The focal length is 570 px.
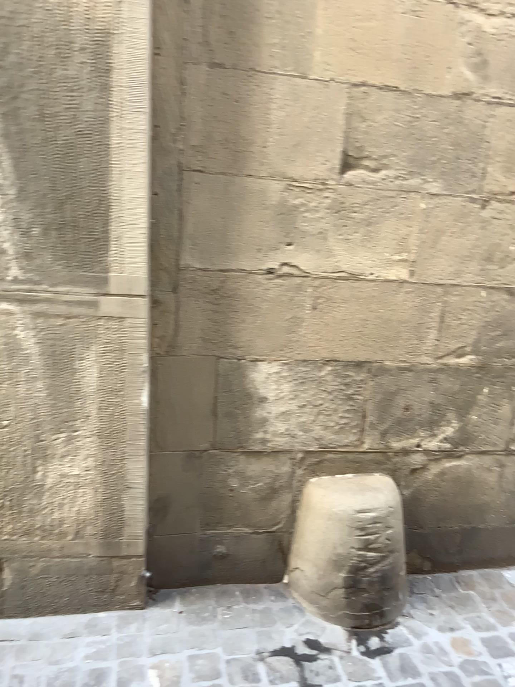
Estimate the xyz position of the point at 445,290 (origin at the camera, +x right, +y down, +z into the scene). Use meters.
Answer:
(0.67, -0.18, 2.04)

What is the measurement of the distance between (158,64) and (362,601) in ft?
6.15

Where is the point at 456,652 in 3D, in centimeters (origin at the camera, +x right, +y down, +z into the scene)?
(67, 105, 192)

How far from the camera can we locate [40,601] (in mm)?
1965

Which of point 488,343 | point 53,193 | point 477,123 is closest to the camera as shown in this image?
point 53,193

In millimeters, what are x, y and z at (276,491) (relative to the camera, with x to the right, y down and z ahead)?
(65, 554, 2117)

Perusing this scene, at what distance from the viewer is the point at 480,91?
189cm

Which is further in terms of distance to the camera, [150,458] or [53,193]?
[150,458]

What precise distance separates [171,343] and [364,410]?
75 cm

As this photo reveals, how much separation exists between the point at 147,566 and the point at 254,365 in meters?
0.84

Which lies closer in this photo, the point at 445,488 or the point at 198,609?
the point at 198,609

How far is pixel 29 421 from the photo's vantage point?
5.89ft

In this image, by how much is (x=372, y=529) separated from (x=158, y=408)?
854 millimetres

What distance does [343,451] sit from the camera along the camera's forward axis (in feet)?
6.98

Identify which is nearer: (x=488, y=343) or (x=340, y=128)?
(x=340, y=128)

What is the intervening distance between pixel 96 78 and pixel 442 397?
158 centimetres

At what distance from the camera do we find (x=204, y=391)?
77.8 inches

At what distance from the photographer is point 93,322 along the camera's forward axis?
174cm

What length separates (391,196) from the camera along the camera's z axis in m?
1.92

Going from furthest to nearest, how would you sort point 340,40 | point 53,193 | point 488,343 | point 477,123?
1. point 488,343
2. point 477,123
3. point 340,40
4. point 53,193

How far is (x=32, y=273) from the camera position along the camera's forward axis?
1686mm

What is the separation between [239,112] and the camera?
1.76m

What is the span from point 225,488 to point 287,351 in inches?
21.8
